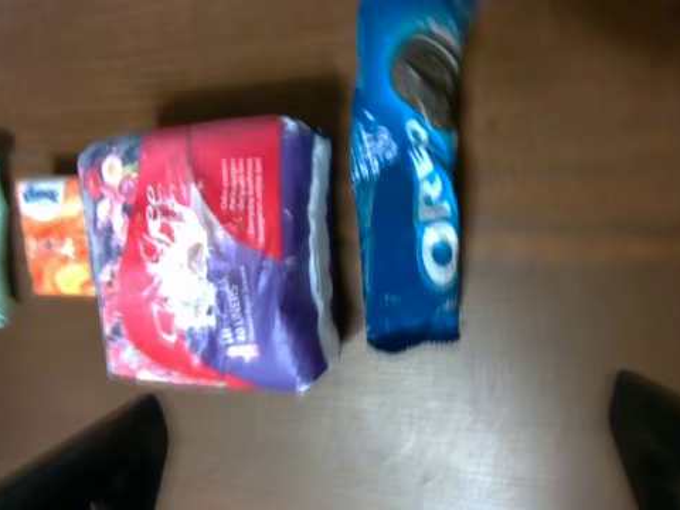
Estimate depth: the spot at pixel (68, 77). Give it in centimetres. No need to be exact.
31 cm
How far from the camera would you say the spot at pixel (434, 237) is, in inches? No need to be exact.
8 in
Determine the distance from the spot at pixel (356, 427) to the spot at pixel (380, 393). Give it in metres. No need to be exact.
0.03 m
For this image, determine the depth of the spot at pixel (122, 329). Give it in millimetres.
253 mm
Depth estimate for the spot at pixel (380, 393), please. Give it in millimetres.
269 mm
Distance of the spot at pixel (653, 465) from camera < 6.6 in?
Yes
